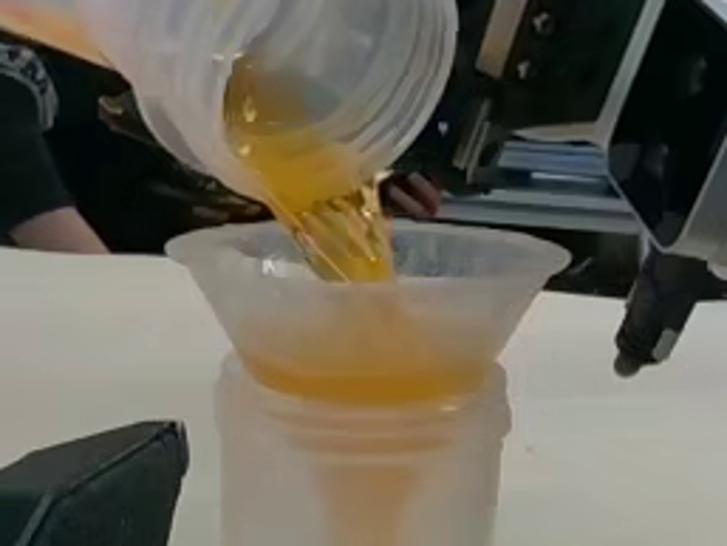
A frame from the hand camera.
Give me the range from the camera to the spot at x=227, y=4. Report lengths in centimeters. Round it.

16 cm

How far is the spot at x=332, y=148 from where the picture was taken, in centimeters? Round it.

16 cm

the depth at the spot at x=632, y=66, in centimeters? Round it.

21 cm

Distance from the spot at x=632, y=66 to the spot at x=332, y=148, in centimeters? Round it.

7 cm

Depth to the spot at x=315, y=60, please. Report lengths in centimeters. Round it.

16 cm

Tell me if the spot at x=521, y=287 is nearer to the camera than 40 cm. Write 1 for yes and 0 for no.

1

